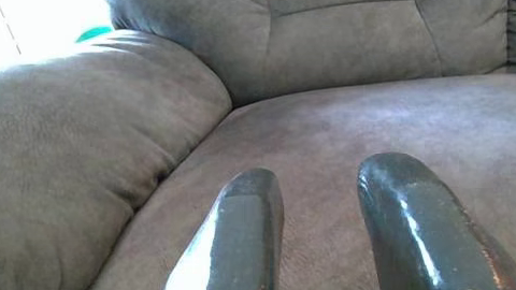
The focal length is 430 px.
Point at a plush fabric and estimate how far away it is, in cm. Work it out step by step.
Position in the image: (281, 19)
Endpoints: (116, 25), (505, 25)
Apparent size = 505 − 116 = 389 px
Actual size ≈ 63.0 cm
Depth = focal length × actual size ÷ apparent size = 430 × 63.0 ÷ 389 = 69.6 cm
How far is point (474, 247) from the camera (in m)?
0.064
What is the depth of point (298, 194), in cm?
36.0
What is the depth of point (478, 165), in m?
0.351
